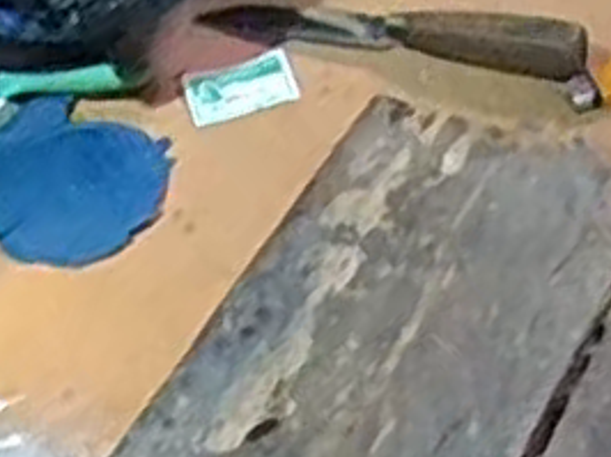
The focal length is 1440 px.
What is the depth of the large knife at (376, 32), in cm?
87.4
